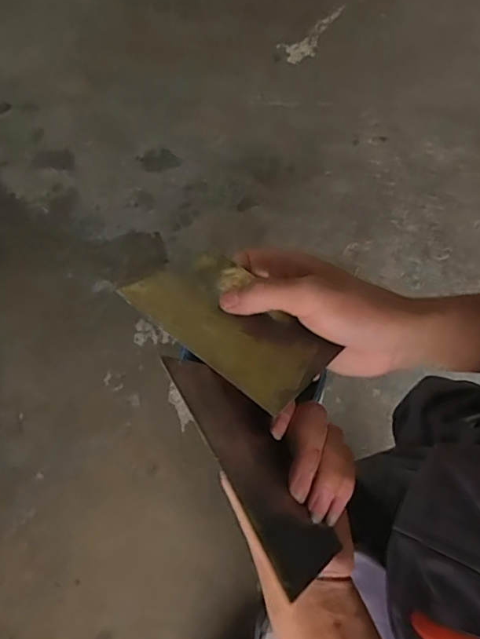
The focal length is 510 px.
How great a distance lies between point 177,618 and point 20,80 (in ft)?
5.471

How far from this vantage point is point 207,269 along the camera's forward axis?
340mm

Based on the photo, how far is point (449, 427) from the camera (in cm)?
47.0

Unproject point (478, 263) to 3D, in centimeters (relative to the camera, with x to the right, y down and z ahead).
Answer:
(66.1, -15.6, 141.3)

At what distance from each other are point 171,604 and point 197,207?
107.2 centimetres

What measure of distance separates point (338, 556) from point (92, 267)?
1.367 m

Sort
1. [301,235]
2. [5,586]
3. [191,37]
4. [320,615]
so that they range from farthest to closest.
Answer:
[191,37], [301,235], [5,586], [320,615]

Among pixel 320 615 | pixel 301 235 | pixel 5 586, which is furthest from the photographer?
pixel 301 235

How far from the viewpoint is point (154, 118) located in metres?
1.648

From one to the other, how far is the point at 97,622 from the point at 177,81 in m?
1.524

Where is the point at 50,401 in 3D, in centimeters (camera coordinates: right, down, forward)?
(-49.6, 21.5, 132.4)

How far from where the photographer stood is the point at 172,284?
0.331m

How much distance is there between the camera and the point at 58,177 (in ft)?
5.191

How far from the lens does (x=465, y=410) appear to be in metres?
0.490

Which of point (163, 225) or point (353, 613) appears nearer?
point (353, 613)

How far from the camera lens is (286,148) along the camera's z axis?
1561 mm

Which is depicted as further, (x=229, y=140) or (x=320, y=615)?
(x=229, y=140)

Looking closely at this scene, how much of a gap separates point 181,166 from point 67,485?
3.210ft

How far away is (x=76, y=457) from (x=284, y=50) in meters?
1.390

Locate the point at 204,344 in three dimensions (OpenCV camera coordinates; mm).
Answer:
(-21, 15, 304)

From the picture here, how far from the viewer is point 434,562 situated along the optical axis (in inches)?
11.06

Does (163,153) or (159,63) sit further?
(159,63)

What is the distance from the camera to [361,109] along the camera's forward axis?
1.565 meters
